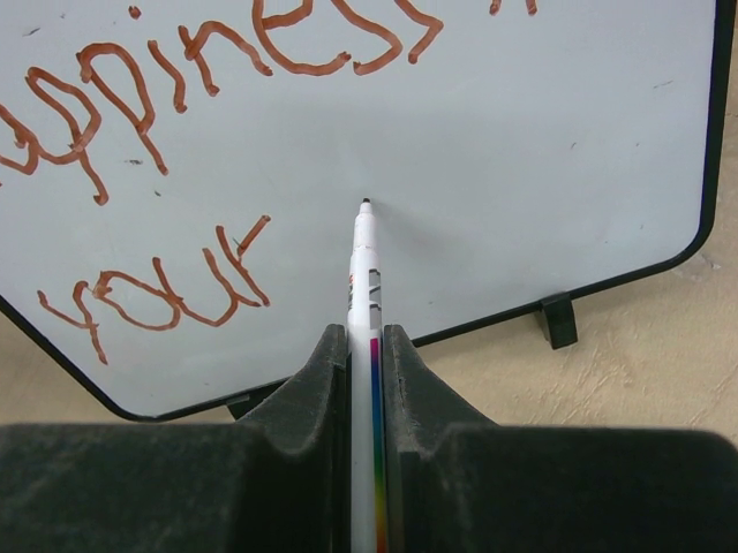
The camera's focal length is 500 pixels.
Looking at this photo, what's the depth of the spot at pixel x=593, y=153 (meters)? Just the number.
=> 0.187
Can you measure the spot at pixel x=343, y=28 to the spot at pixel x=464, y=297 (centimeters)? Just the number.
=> 12.2
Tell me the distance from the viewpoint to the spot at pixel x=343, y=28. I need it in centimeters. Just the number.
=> 15.6
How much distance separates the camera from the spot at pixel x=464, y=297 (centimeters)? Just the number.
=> 22.5
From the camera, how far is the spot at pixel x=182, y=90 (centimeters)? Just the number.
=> 16.4
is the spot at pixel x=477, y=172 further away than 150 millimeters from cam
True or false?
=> true
